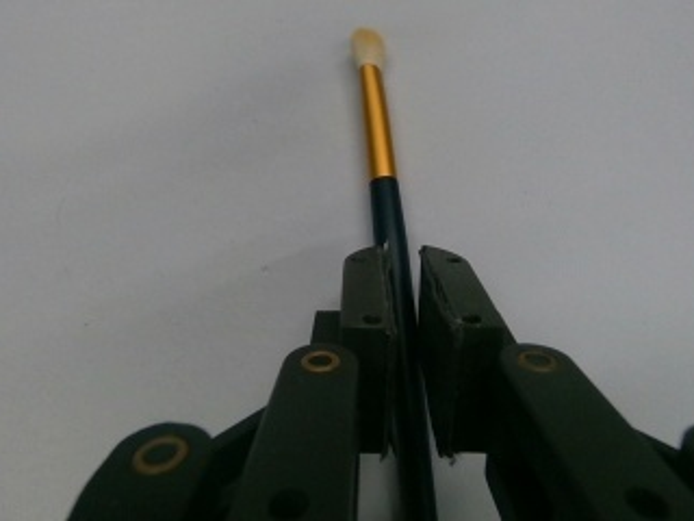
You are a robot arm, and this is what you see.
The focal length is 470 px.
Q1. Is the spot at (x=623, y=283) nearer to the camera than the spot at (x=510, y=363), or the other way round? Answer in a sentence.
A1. It's the spot at (x=510, y=363).

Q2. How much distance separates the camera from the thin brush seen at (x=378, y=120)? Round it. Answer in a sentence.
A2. Its depth is about 0.13 m.

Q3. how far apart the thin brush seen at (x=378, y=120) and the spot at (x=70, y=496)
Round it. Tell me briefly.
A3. 0.11 m

